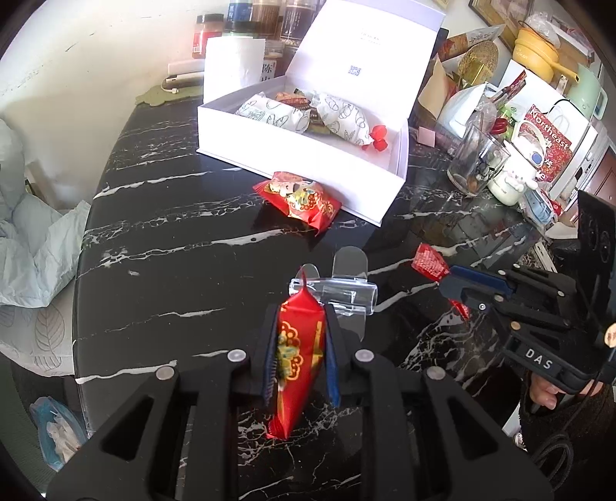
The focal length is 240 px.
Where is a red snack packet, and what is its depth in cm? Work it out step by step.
Location: (302, 199)
Edges: (271, 179), (332, 218)
Span in the image = √((332 - 271)² + (218 - 179)²) = 72 px
Real span ≈ 6.3 cm
Distance = focal length × real span / span in the image = 240 × 6.3 / 72 = 21.0 cm
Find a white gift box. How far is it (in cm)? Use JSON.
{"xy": [364, 52], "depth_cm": 29.5}
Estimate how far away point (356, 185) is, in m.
0.207
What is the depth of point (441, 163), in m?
0.377
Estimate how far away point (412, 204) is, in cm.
26.7
